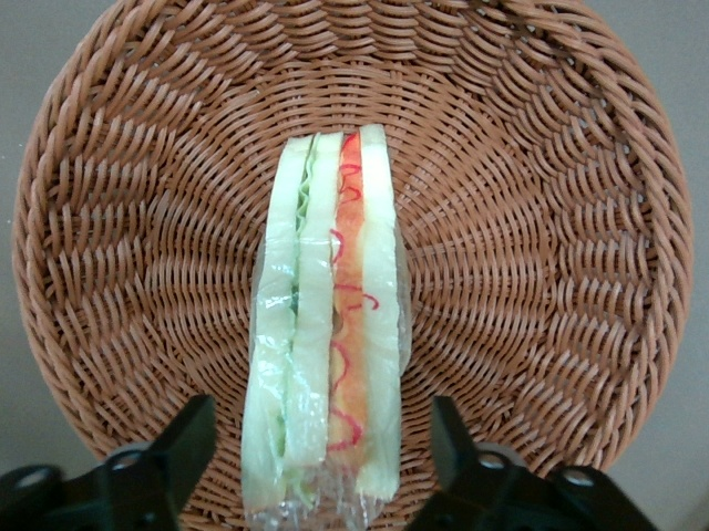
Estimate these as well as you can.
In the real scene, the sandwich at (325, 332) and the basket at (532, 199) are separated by 14 centimetres, point to point.
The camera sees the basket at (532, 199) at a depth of 21 centimetres.
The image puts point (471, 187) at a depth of 21 centimetres.
